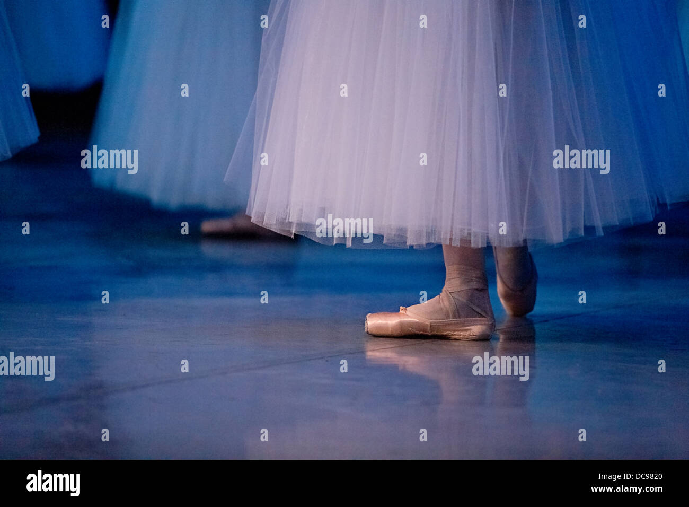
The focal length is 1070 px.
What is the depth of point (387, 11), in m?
1.861
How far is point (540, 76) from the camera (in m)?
1.856
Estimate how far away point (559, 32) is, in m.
1.897
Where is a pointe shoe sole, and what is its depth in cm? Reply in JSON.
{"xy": [427, 327], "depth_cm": 193.0}
